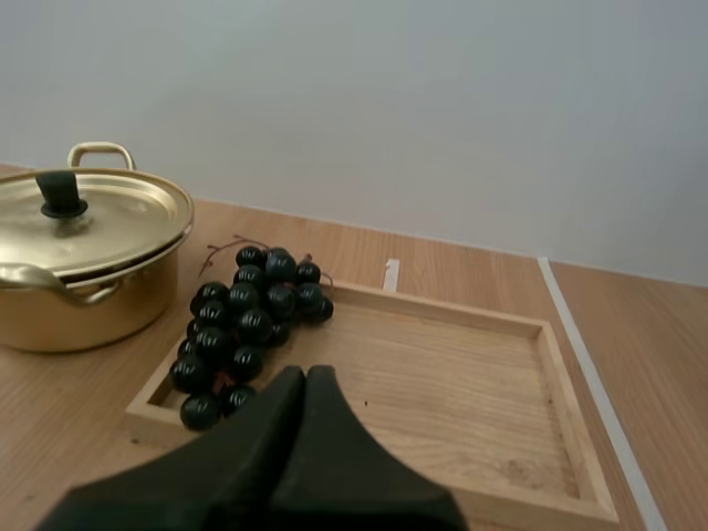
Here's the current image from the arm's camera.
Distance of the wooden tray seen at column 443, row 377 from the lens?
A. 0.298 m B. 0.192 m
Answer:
A
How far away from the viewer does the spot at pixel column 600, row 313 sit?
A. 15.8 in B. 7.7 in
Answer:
A
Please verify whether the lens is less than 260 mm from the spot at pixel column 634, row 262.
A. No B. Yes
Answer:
A
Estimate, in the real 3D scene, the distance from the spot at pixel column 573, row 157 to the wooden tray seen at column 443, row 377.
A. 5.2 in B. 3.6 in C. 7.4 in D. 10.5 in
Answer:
D
